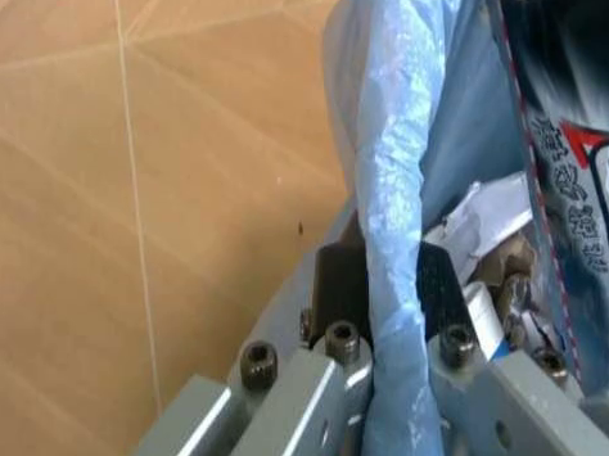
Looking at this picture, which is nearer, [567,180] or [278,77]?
[567,180]

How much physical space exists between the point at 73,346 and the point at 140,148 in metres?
0.172

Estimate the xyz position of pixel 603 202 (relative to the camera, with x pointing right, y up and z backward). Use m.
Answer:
(0.082, 0.005, -0.107)

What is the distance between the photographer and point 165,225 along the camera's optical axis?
0.456 m

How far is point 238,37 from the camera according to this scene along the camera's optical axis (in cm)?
54.2

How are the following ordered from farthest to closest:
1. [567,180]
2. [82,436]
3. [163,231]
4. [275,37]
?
[275,37]
[163,231]
[82,436]
[567,180]

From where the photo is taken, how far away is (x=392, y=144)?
0.105m

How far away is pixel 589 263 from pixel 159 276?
1.303 ft

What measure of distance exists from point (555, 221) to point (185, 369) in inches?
14.22

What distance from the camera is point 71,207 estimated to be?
18.12 inches

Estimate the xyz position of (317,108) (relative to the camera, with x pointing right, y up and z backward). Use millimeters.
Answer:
(18, 109, -508)

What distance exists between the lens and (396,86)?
0.356 feet

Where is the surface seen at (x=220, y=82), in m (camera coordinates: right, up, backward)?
(-0.101, 0.133, -0.518)

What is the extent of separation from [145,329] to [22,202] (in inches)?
6.85

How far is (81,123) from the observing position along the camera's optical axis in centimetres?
49.4

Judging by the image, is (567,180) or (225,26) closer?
(567,180)

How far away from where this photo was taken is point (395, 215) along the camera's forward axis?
101 millimetres

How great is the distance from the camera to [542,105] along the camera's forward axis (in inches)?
4.14

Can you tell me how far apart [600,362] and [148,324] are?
38.8 cm

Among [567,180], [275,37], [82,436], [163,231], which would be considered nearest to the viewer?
[567,180]

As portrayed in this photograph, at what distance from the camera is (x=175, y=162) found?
481 millimetres

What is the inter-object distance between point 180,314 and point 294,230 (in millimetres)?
134
